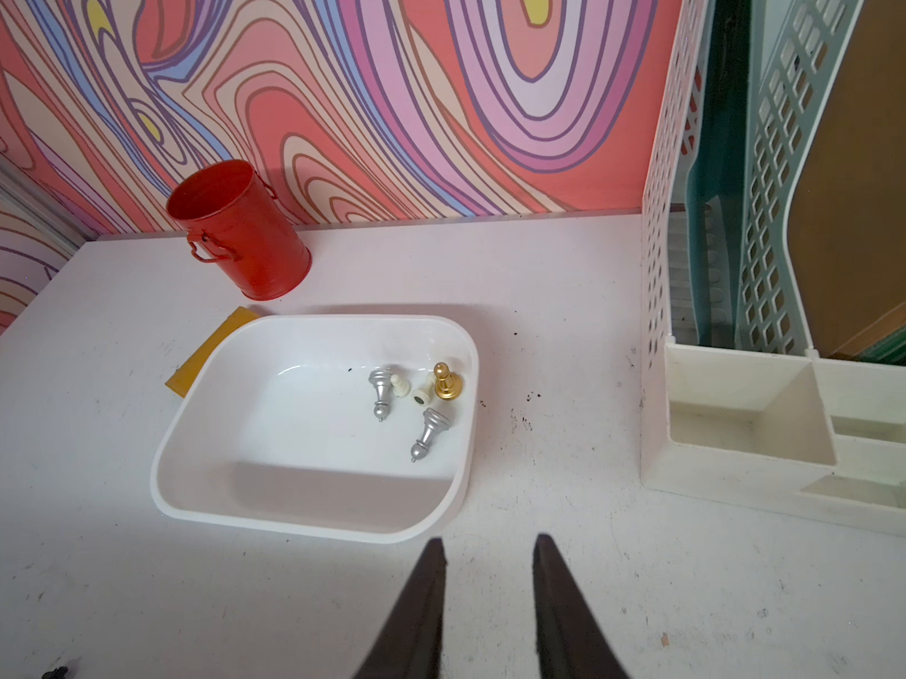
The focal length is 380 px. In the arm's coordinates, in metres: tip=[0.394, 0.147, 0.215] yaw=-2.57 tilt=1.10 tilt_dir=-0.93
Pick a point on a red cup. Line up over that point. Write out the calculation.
Red cup: pixel (229, 215)
Going straight down, the gripper lands at: (531, 608)
Gap right in the image ≈ -0.285 m
Gap up in the image ≈ 0.303 m
Image right, in the arm's axes = (cos(yaw), sin(yaw)) = (cos(-2.57), sin(-2.57)) = (-0.841, -0.541)
Image up, in the arm's axes = (-sin(yaw), cos(yaw)) = (0.541, -0.841)
Move = gap right · image right + gap up · image up = -0.285 · (-0.841, -0.541) + 0.303 · (0.541, -0.841) = (0.404, -0.101) m
Goal = tip + move = (0.394, 0.147) + (0.404, -0.101) = (0.798, 0.046) m
Distance to move = √(0.404² + (-0.101)²) = 0.416 m
Lined up to begin with (within 0.02 m)? 0.416 ≥ 0.02, so no
